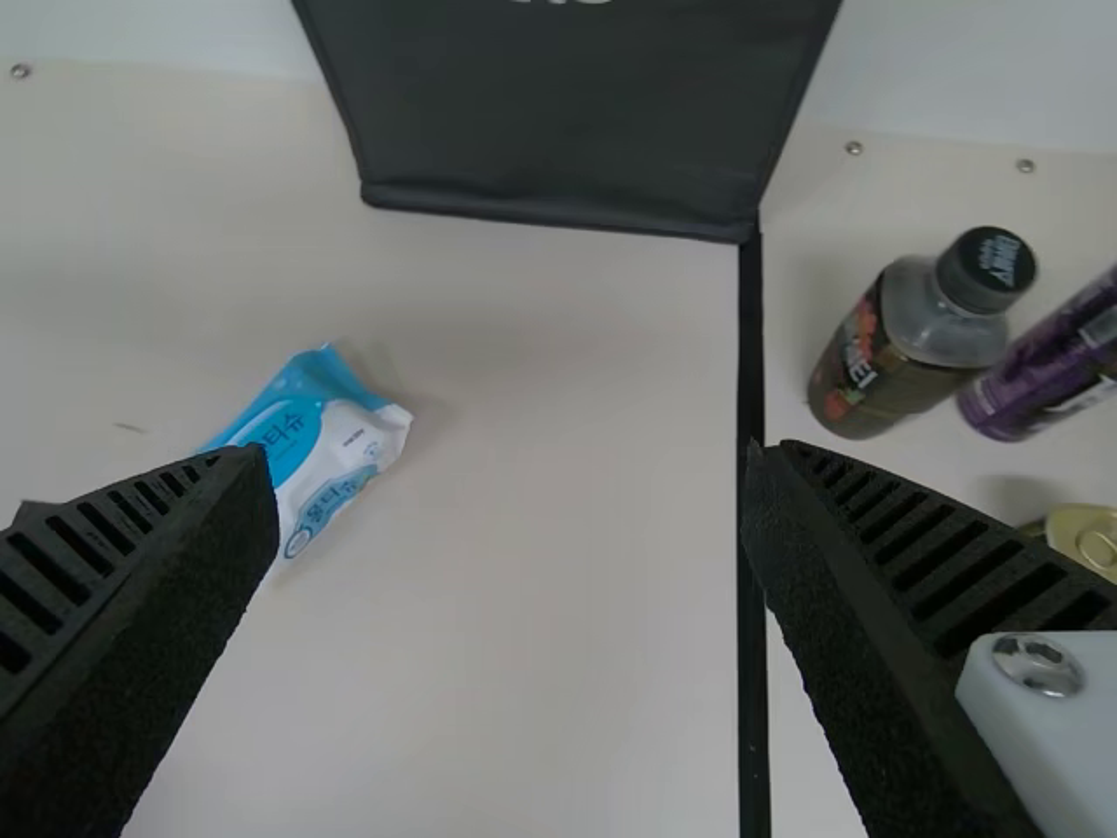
Prompt: What width must the gripper clear to close on the bottle seen at <925, 330> (millimeters)? Use a full sentence.
Response: The bottle seen at <925, 330> is roughly 74 mm across.

Prompt: Which is farther away in this picture, the wet wipes pack or the black strip seen at <751, 367>? Use a full sentence.
Response: Looking at the wet wipes pack and the black strip seen at <751, 367>, the one further back is the black strip.

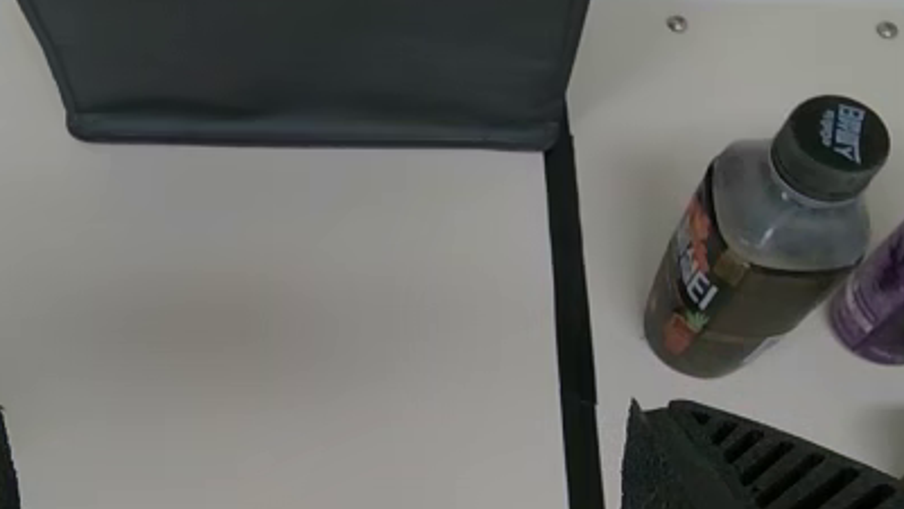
Prompt: Which is farther away in this picture, the bottle or the black strip seen at <566, 225>? Use a full sentence.
Response: Looking at the bottle and the black strip seen at <566, 225>, the one further back is the black strip.

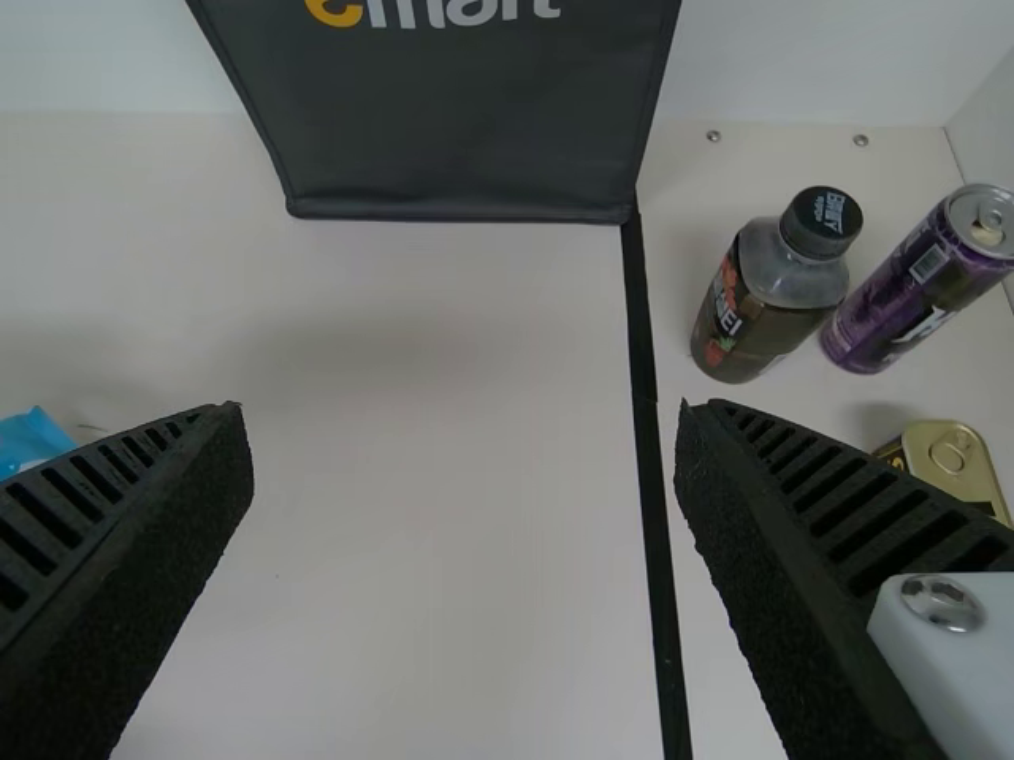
Prompt: Which is farther away in this picture, the black strip or the bottle? Use a full sentence.
Response: Looking at the black strip and the bottle, the one further back is the black strip.

